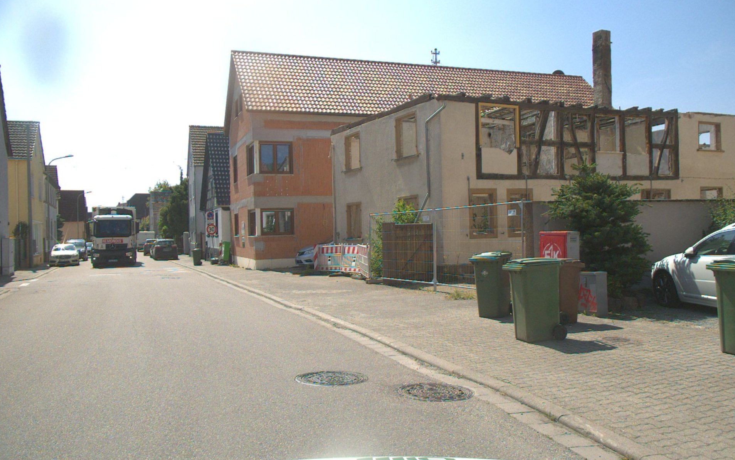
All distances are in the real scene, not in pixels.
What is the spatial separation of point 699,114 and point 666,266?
50.0ft

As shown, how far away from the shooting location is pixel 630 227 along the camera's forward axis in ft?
36.0

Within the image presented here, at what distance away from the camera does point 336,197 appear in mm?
25474

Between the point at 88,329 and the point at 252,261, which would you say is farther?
the point at 252,261

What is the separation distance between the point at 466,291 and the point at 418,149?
601 centimetres

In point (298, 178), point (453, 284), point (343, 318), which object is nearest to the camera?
point (343, 318)

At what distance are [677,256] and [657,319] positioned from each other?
1945mm

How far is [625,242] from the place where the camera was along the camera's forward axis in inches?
441

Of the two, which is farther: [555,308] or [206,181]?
[206,181]

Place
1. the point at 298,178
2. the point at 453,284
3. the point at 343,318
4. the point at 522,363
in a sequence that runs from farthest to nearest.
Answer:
the point at 298,178 > the point at 453,284 > the point at 343,318 > the point at 522,363

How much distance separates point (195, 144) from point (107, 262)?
14.1 m

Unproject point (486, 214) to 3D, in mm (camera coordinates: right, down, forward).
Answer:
(3836, -470, 19928)

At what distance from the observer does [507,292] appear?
10.7 metres

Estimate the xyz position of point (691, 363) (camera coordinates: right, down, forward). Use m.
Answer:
(3.46, 1.36, 6.62)

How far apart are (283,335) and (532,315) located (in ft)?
12.3

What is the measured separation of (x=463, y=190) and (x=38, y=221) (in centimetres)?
3577

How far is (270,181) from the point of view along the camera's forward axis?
29.0 m

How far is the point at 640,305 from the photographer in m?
10.9

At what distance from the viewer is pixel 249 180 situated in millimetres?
30120

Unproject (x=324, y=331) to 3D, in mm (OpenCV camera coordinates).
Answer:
(-686, 1552, 10008)

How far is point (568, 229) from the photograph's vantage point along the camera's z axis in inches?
493

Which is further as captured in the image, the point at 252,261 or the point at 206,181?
the point at 206,181

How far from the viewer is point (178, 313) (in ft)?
40.9
